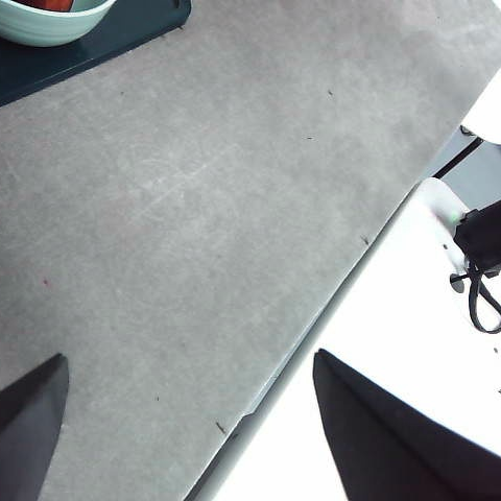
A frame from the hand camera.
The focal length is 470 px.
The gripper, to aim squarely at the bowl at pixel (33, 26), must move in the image up.
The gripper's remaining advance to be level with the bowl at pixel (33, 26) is 8.5 inches.
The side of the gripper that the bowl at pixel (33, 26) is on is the left.
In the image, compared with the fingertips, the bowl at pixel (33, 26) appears higher.
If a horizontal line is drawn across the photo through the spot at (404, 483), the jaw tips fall above it.
